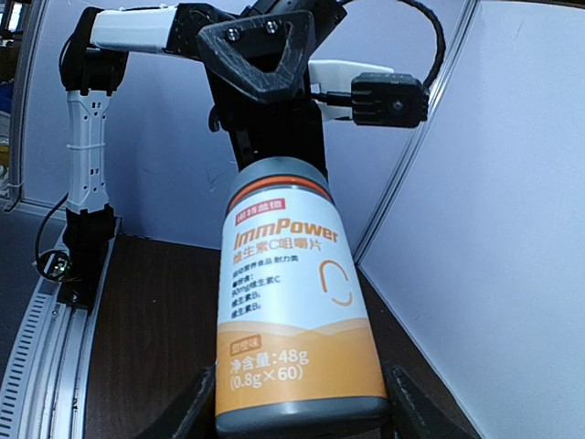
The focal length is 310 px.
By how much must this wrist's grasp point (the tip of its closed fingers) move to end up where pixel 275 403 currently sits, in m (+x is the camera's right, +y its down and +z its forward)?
(-0.007, -0.010, -0.028)

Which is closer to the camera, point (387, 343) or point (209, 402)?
point (209, 402)

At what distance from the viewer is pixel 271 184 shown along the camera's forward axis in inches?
4.71

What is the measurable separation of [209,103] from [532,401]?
936 mm

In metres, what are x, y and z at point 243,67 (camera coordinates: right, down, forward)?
(-0.023, -0.066, 0.124)

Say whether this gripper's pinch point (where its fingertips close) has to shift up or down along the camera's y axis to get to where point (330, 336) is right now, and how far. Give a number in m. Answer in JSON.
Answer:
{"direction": "up", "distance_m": 0.023}

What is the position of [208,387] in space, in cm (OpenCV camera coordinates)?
(-2.6, 4.9, 7.9)

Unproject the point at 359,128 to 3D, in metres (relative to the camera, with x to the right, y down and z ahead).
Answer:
(0.168, -0.237, 0.796)

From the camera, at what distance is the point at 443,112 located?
79.1cm

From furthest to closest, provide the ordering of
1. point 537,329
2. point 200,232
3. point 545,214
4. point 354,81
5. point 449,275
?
1. point 200,232
2. point 449,275
3. point 545,214
4. point 537,329
5. point 354,81

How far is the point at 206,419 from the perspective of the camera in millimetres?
71

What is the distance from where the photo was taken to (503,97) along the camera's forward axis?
615 mm

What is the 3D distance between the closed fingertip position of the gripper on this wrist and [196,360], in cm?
43.5

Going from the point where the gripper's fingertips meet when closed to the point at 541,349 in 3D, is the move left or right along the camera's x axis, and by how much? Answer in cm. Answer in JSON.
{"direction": "right", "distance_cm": 48.4}

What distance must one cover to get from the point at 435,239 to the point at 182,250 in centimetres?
63.6

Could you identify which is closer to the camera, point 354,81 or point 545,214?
point 354,81

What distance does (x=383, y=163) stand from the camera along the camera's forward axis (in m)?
0.882

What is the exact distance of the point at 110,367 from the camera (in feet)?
1.204

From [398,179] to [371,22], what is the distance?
18.30 inches

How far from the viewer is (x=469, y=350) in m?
0.589

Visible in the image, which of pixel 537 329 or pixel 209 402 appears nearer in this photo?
pixel 209 402

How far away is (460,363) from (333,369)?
71.2cm

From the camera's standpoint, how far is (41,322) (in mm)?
358

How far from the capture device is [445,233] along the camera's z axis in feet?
2.389

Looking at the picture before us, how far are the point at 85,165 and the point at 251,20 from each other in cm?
39.7

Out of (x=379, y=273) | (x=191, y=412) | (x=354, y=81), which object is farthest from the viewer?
(x=379, y=273)

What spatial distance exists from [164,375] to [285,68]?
45.8 centimetres
